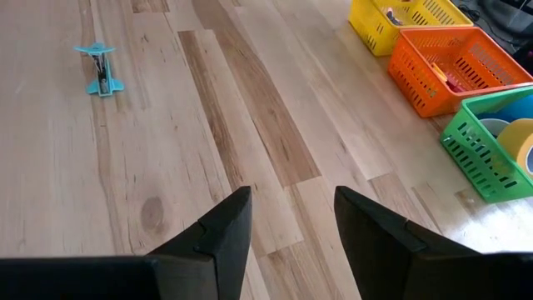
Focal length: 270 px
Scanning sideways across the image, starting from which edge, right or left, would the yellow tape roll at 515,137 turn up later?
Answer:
left
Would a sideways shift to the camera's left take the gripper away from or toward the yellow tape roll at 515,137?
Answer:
away from
